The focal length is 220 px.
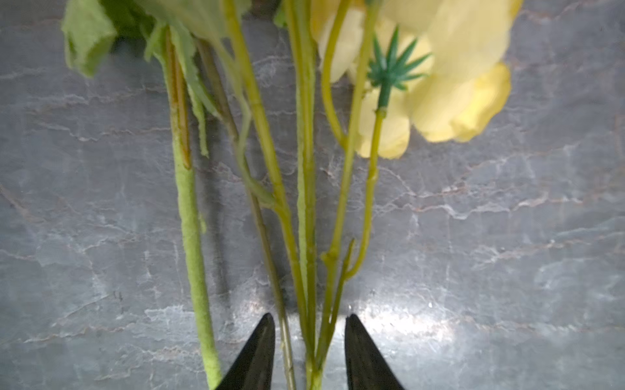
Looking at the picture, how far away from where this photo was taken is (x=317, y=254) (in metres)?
0.106

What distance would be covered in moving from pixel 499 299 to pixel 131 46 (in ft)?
0.674

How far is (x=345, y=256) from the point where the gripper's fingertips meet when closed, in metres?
0.031

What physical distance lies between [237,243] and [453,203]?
0.341 feet

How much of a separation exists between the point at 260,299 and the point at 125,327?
0.239 ft

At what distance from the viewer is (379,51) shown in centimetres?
7.6

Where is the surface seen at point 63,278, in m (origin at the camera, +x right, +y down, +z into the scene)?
(-0.126, 0.039, 0.111)

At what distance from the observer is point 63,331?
4.52 inches

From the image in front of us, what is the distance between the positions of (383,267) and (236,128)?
0.305 ft

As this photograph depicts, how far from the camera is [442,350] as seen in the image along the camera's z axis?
0.112 meters

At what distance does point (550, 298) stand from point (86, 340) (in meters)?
0.238

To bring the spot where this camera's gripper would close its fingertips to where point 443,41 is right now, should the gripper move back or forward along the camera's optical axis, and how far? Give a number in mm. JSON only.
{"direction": "back", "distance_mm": 24}

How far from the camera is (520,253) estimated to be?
10.5 centimetres

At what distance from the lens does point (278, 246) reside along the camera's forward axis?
10.6cm

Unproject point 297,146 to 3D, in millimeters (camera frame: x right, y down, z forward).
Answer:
(-6, -22, 101)

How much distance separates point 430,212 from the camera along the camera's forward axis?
0.103 metres

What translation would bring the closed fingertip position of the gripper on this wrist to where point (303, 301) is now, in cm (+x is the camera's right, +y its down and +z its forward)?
(-0.3, -0.5, 0.6)

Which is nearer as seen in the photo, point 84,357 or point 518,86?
point 518,86

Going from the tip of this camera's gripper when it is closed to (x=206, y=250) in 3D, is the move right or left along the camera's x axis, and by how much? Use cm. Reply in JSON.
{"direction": "left", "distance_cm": 5.1}

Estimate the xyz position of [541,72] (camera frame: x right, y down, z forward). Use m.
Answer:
(0.101, -0.051, 0.095)

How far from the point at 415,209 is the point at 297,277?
0.063m

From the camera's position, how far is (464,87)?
7.5 cm

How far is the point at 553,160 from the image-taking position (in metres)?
0.099
